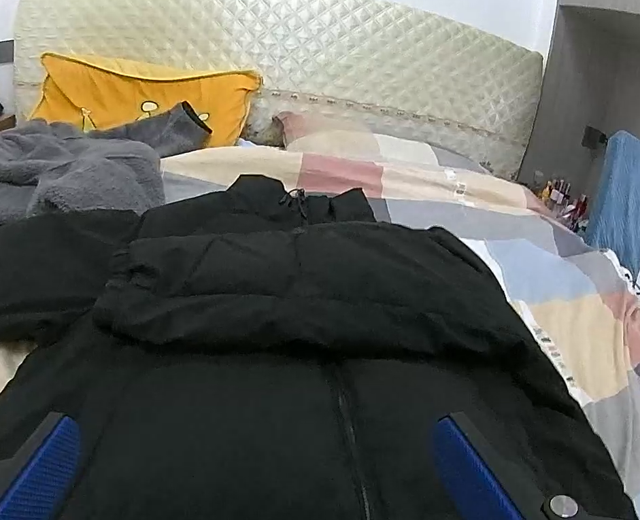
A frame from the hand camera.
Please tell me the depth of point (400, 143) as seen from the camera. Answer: 110 cm
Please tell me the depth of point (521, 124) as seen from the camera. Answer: 131 cm
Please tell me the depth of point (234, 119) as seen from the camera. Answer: 103 cm
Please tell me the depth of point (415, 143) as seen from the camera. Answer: 111 cm
